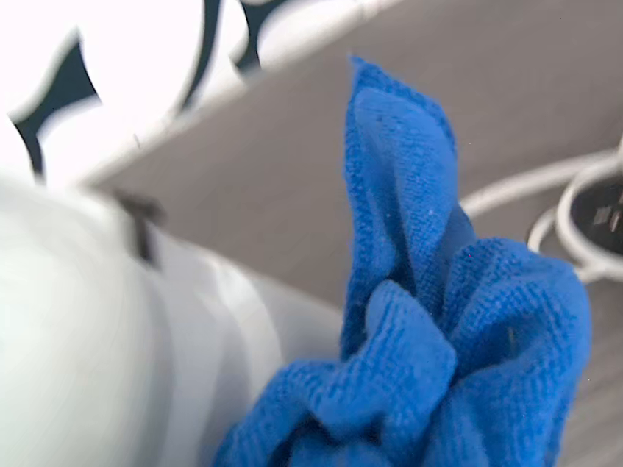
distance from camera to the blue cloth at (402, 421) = 73 millimeters
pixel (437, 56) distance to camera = 345 millimeters
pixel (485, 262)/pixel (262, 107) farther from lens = Pixel (262, 107)
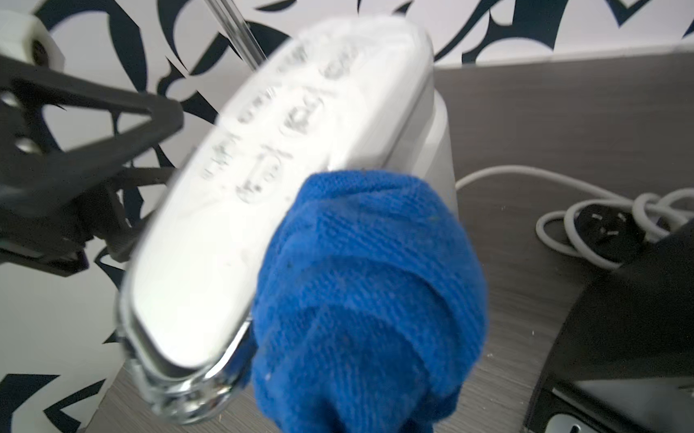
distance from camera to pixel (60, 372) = 417 millimeters
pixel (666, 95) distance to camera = 297 millimeters
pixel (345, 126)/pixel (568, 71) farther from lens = Pixel (568, 71)
